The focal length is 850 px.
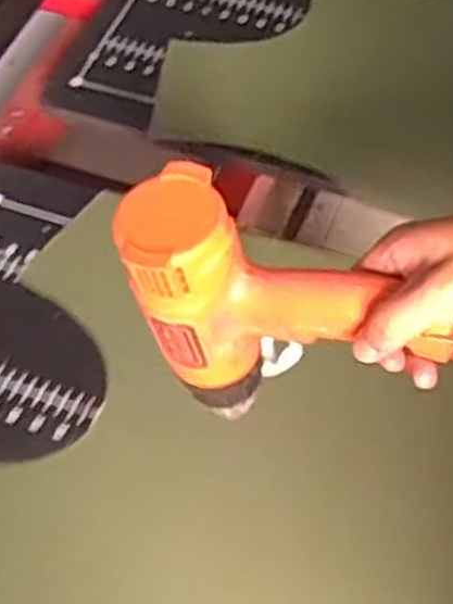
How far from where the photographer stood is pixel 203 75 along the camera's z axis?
2.804ft

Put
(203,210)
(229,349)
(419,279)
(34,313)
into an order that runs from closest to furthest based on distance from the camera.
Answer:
(419,279) < (203,210) < (229,349) < (34,313)

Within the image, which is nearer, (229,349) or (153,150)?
(229,349)

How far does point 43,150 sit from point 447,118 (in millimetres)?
424

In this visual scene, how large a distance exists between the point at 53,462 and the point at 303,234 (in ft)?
0.962

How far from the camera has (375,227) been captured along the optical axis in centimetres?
74.7

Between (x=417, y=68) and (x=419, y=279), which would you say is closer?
(x=419, y=279)

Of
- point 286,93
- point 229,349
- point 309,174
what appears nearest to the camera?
point 229,349

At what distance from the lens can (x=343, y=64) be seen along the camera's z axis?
890 mm

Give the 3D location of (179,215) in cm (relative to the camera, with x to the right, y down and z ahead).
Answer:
(-2.4, -4.4, 44.9)

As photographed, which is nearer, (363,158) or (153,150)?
(153,150)

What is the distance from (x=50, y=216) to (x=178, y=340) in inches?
11.70

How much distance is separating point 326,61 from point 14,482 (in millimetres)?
526

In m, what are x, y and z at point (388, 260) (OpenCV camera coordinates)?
(0.083, -0.021, 0.440)

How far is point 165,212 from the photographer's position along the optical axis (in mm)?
450

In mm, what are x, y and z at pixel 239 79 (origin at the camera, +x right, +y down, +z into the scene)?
(13, -218, 865)

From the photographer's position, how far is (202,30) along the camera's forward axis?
0.873 metres

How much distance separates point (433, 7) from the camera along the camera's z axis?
89.6 cm

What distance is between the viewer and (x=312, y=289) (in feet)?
1.490

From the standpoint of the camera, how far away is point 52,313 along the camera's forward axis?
0.691 metres

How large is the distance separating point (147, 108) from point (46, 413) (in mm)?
327

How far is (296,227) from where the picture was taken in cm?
75.2

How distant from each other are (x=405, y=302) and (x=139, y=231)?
140mm
